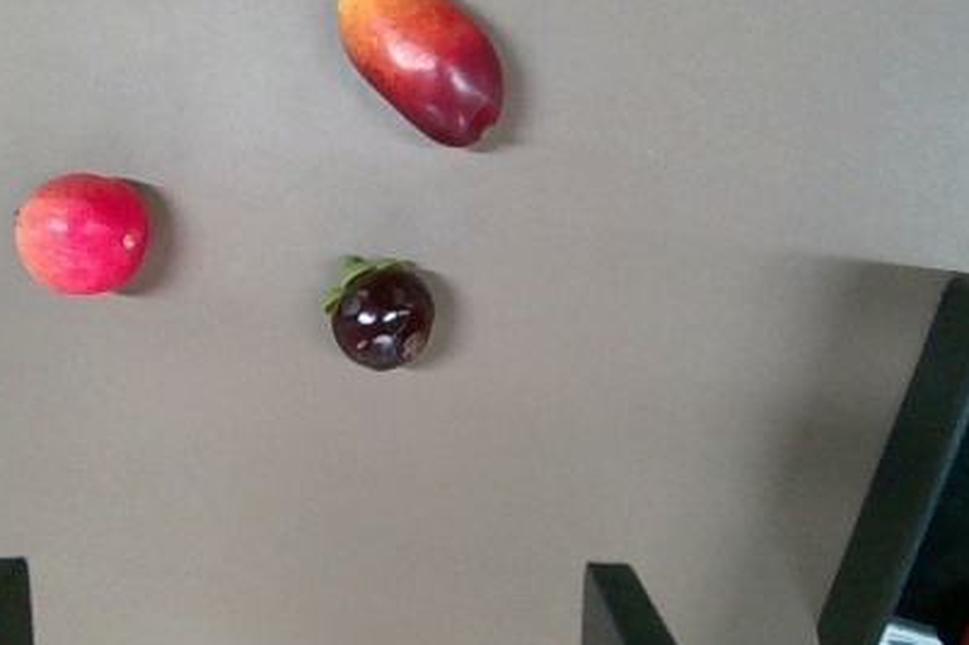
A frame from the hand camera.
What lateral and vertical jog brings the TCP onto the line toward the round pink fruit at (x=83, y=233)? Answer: Left by 6.2 in; up by 1.6 in
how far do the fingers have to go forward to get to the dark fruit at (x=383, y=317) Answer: 14.3 in
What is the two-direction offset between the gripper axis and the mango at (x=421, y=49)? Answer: Right by 1.6 in; up by 5.6 in
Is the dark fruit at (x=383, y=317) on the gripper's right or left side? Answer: Right
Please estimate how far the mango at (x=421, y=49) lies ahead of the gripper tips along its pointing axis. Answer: 13.8 in
